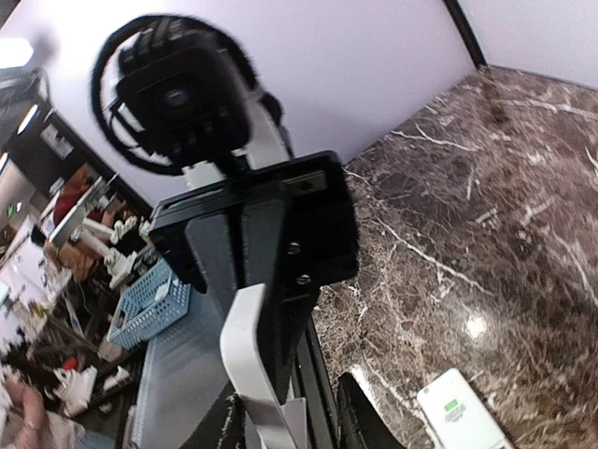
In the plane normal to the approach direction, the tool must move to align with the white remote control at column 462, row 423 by 0.170 meters right and 0.196 meters down.
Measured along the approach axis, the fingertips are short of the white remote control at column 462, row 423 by 0.075 meters.
